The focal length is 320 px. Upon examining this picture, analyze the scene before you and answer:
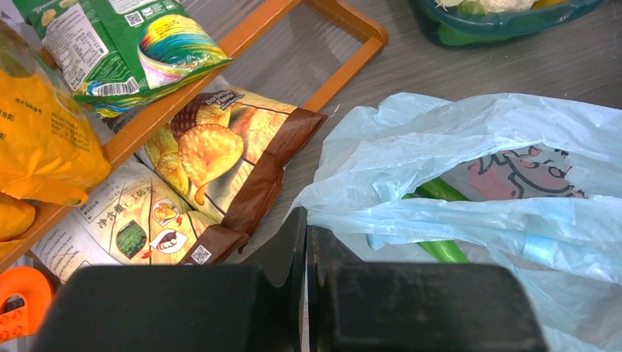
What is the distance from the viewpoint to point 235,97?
0.35 m

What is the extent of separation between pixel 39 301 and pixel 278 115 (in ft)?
1.11

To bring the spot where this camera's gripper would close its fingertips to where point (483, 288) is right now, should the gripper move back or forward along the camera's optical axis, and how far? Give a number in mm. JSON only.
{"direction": "back", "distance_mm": 117}

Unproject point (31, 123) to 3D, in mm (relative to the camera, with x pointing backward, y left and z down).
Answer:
(-189, 168, -32)

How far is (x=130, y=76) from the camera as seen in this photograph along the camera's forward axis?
252 millimetres

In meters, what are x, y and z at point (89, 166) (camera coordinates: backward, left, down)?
(-0.231, 0.164, -0.007)

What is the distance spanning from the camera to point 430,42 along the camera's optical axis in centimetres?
45.8

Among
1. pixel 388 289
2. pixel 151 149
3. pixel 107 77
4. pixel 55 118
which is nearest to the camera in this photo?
pixel 388 289

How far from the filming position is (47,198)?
0.22 metres

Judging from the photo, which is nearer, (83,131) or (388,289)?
(388,289)

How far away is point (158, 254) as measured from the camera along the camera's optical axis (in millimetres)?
306

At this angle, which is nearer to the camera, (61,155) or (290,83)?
(61,155)

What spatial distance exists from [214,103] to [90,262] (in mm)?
192

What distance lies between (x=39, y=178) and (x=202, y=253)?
0.15 m

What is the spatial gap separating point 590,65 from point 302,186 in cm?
43.1

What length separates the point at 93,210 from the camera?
291 millimetres

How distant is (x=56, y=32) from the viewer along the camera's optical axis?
265mm

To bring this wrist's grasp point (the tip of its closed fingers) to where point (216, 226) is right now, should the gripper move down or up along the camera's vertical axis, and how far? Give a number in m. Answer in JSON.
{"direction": "down", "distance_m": 0.032}

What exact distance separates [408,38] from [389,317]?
502mm

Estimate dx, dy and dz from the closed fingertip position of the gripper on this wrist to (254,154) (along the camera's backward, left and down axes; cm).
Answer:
(-18.1, 5.6, -4.2)

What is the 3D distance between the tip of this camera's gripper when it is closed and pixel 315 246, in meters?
0.05

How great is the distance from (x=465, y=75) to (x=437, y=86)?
0.04 meters

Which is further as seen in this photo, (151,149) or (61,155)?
(151,149)

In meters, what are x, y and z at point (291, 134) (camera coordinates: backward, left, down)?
(-0.337, 0.021, -0.045)

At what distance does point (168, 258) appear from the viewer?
31.0 cm

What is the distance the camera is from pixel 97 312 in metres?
0.03

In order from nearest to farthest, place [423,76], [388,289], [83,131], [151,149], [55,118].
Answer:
[388,289]
[55,118]
[83,131]
[151,149]
[423,76]
